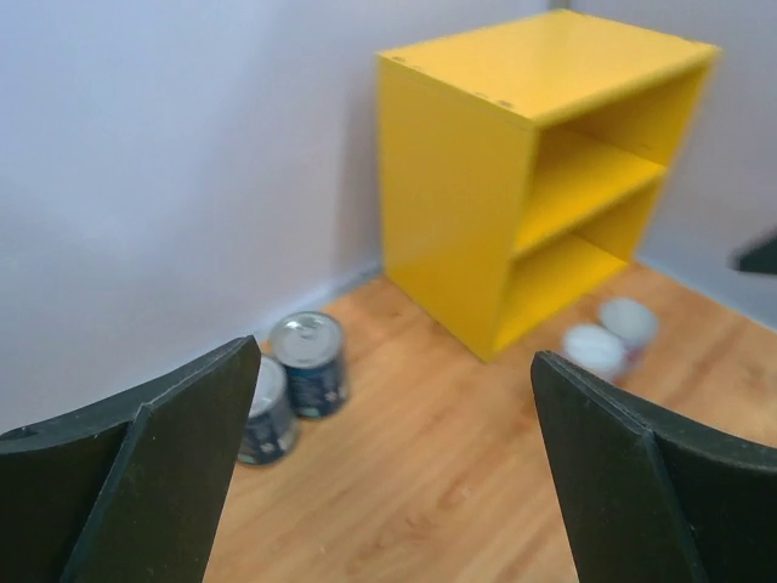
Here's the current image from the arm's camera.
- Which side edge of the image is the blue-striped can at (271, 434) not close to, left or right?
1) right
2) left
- 1
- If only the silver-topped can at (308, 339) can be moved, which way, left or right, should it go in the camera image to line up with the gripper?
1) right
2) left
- 1
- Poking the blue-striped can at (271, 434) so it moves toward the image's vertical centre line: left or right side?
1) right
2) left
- 2
